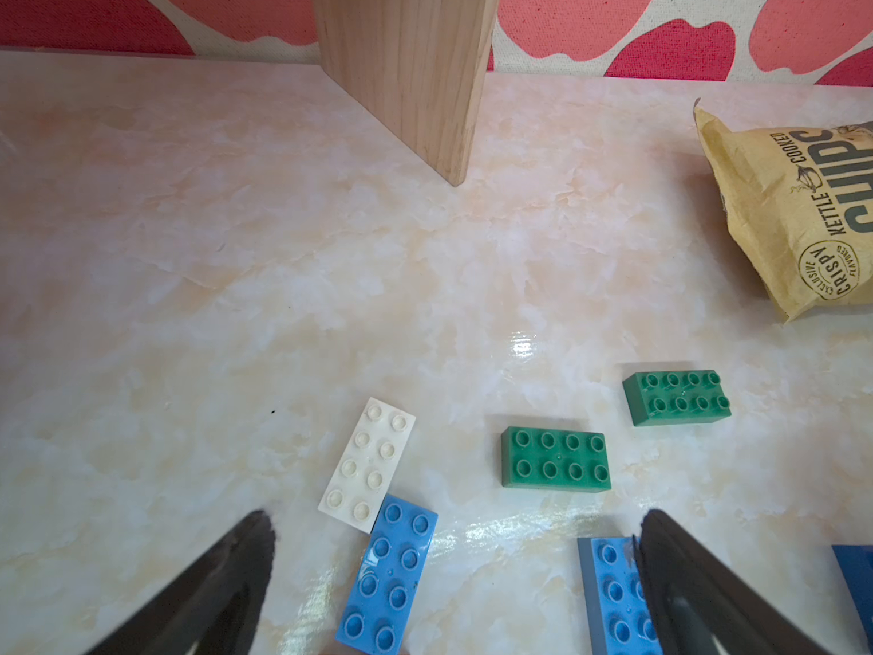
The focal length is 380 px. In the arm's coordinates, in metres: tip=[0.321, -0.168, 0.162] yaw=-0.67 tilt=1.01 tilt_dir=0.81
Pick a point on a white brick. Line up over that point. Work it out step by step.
White brick: at (368, 465)
Going straight down, the gripper lands at: (425, 540)
Error right in the image ≈ -0.034 m
Error up in the image ≈ 0.036 m
Image right, in the arm's axes = (cos(yaw), sin(yaw)) = (cos(-0.67), sin(-0.67)) = (0.784, -0.621)
Image up, in the arm's axes = (-sin(yaw), cos(yaw)) = (0.621, 0.784)
Move = error right × image right + error up × image up = -0.034 × (0.784, -0.621) + 0.036 × (0.621, 0.784) = (-0.004, 0.049) m
Target = tip + move = (0.321, -0.168) + (-0.004, 0.049) = (0.317, -0.119) m
Distance to move = √((-0.004)² + 0.049²) = 0.049 m
Lined up before the move (within 0.02 m)? 0.049 ≥ 0.02, so no
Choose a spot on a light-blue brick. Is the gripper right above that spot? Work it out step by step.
Light-blue brick: at (390, 577)
Going straight down, the gripper lands at: (425, 540)
Error right in the image ≈ -0.017 m
Error up in the image ≈ -0.015 m
Image right, in the arm's axes = (cos(yaw), sin(yaw)) = (cos(-0.67), sin(-0.67)) = (0.784, -0.621)
Image up, in the arm's axes = (-sin(yaw), cos(yaw)) = (0.621, 0.784)
Move = error right × image right + error up × image up = -0.017 × (0.784, -0.621) + (-0.015) × (0.621, 0.784) = (-0.023, -0.001) m
Target = tip + move = (0.321, -0.168) + (-0.023, -0.001) = (0.298, -0.169) m
Distance to move = √((-0.023)² + (-0.001)²) = 0.023 m
Lined up (within 0.02 m)? 0.023 ≥ 0.02, so no
